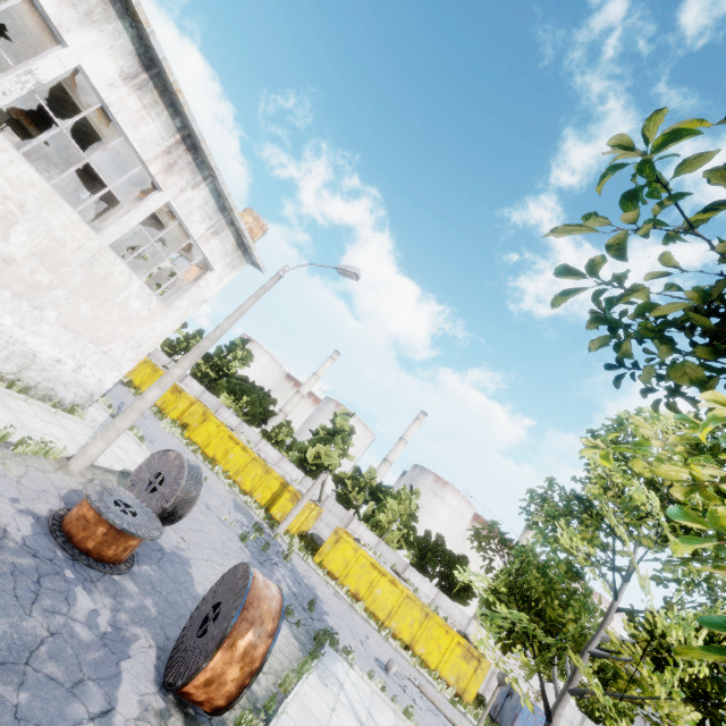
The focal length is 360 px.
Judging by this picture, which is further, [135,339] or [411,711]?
[135,339]

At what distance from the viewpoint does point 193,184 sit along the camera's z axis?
1330 centimetres

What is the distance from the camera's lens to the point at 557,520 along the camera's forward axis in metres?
9.33

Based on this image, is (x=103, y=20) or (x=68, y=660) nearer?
(x=68, y=660)

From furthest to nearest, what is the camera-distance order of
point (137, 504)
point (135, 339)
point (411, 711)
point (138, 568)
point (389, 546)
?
point (389, 546)
point (135, 339)
point (411, 711)
point (137, 504)
point (138, 568)

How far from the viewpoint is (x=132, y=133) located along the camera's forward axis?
1096 centimetres

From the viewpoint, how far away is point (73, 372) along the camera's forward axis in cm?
1348

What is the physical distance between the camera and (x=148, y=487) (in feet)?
35.7

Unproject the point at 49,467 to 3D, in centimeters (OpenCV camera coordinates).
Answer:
(-817, 273, 946)

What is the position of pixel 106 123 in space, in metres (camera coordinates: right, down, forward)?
(-8.97, -8.38, 12.68)

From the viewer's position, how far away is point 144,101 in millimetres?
10789

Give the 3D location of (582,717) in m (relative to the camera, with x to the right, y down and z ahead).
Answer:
(14.94, 24.12, 24.70)

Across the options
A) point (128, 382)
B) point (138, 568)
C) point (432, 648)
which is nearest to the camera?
point (138, 568)

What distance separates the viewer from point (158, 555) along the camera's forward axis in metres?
9.71

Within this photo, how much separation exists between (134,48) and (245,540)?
58.1 ft

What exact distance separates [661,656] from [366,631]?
618 inches

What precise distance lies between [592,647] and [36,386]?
17.9 meters

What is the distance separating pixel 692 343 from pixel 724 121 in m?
1.74

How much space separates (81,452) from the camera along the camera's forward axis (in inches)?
408

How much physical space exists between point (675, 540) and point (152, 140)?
15005 millimetres

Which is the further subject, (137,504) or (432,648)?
(432,648)

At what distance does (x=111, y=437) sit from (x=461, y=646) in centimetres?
2223

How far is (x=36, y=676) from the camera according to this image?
470cm
